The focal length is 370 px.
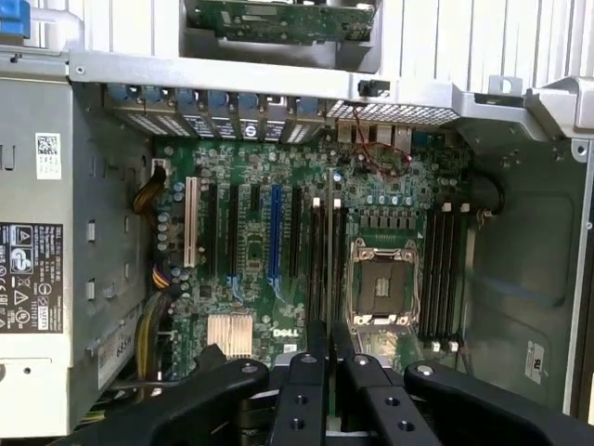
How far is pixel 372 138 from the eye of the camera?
35.6 cm

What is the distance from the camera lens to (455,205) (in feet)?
1.256

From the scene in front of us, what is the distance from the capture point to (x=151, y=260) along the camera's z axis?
0.364 metres

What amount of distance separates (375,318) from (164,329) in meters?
0.217

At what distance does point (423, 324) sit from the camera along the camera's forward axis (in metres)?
0.394

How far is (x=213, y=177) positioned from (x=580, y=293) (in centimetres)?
31.4

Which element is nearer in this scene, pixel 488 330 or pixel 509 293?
pixel 509 293

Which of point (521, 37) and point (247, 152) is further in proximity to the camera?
point (521, 37)

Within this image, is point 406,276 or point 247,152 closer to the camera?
point 247,152

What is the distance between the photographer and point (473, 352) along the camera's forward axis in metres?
0.382

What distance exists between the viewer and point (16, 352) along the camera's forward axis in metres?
0.211

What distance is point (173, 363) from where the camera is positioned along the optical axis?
1.202 ft

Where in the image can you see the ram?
(329, 251)

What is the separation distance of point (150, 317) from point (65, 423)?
8.5 centimetres

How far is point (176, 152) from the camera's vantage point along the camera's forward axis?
1.161 ft

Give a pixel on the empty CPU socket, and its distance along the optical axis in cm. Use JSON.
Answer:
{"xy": [383, 283], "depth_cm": 38.6}

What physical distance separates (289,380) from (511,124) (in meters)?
0.247

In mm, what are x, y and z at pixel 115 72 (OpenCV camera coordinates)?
(-100, -86, 201)

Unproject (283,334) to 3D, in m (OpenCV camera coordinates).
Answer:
(-0.013, 0.111, 0.377)
